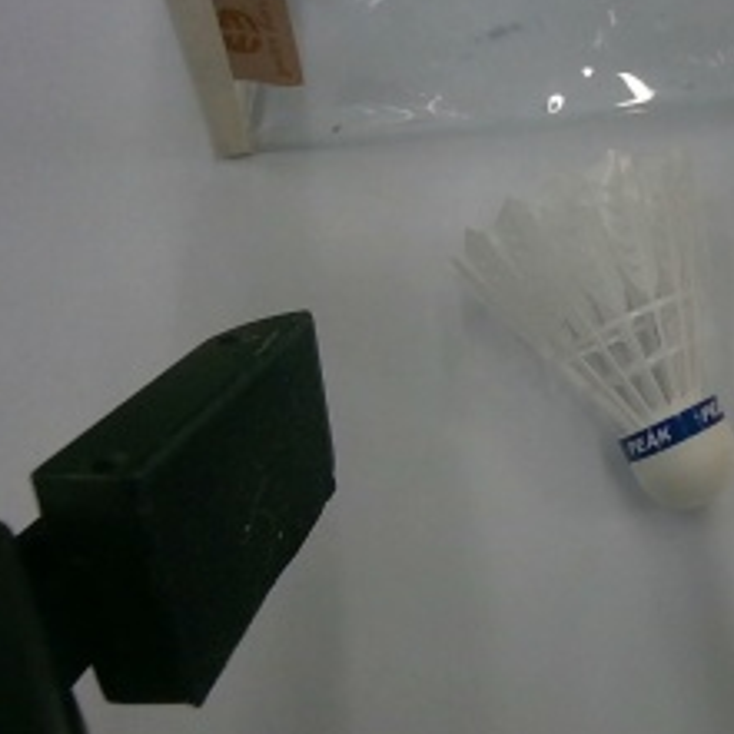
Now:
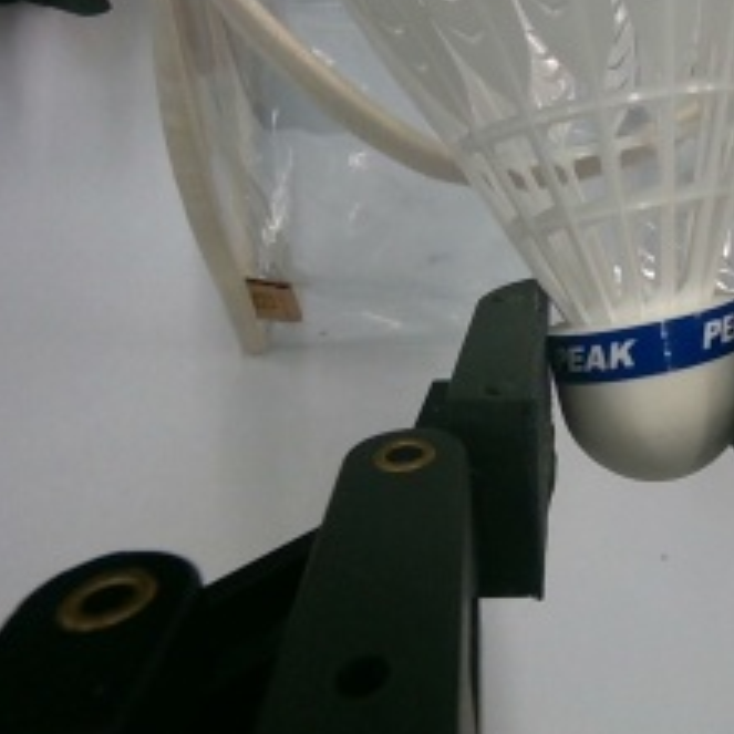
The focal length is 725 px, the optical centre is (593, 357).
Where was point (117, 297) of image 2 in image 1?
[34, 83]
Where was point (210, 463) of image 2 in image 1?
[161, 306]
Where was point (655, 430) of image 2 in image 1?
moved
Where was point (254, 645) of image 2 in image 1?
on the gripper
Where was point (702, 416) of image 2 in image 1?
moved
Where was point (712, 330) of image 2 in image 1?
moved
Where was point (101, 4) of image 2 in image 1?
moved
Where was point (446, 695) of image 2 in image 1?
on the gripper
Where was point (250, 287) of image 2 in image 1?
out of view
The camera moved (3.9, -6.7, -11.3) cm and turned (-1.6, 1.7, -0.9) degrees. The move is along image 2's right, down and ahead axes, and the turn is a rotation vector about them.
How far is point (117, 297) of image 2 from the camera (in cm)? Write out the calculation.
In image 1: (34, 83)
Lens distortion: small
Corrected for the turn = (34, 83) rotated by (1.6, -1.7, 0.9) degrees = (-3, 43)
Shift in y = 43 − 297 = -254 px
Pixels from centre = 43 − 357 = -314 px
Depth = (focal length × move down − pixels from centre × move ahead) / shift = (725 × (-6.7) − (-314) × (-11.3)) / (-254) = (-4857.5 − 3548.2) / (-254) = -8405.7 / (-254) = 33.1 cm
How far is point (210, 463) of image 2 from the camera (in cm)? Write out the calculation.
In image 1: (161, 306)
Lens distortion: small
Corrected for the turn = (161, 306) rotated by (1.6, -1.7, 0.9) degrees = (131, 277)
Shift in y = 277 − 463 = -186 px
Pixels from centre = 277 − 357 = -80 px
Depth = (focal length × move down − pixels from centre × move ahead) / shift = (725 × (-6.7) − (-80) × (-11.3)) / (-186) = (-4857.5 − 904) / (-186) = -5761.5 / (-186) = 31.0 cm
